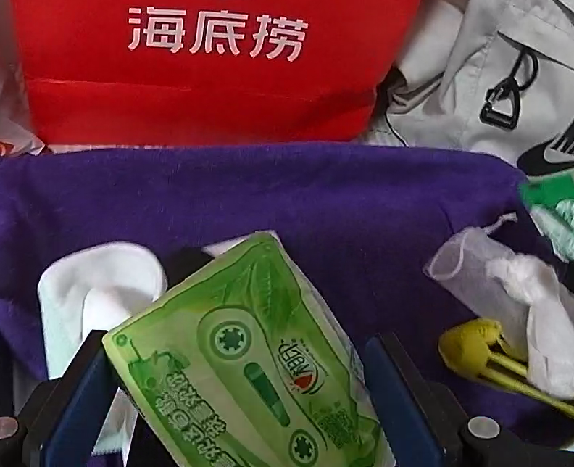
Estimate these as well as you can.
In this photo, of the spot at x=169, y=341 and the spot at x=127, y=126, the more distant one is the spot at x=127, y=126.
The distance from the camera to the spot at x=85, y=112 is 245mm.
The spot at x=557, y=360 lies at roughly 185mm from the camera.
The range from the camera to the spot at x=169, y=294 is 106mm.
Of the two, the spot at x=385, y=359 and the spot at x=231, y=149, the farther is the spot at x=231, y=149.
